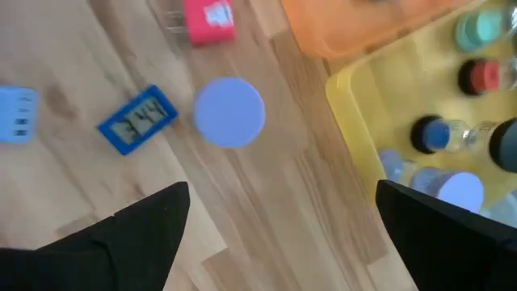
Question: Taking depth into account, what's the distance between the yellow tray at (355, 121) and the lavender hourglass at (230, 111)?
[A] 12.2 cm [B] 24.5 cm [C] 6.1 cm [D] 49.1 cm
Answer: A

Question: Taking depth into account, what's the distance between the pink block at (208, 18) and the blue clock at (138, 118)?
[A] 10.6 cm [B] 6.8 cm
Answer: A

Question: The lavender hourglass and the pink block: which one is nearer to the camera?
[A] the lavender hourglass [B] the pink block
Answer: A

